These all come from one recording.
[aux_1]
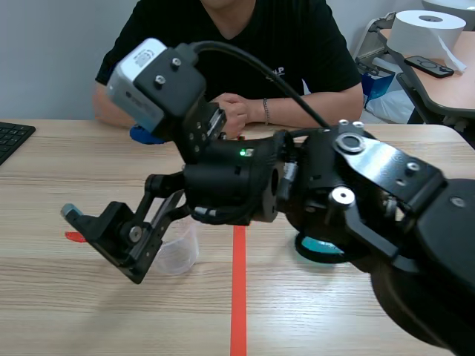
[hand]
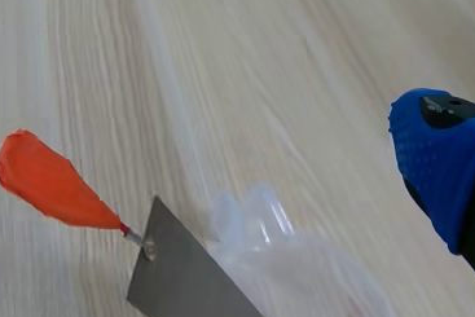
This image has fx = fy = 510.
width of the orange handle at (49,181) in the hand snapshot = 1.6 cm
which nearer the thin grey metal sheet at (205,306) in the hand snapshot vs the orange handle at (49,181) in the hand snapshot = The orange handle
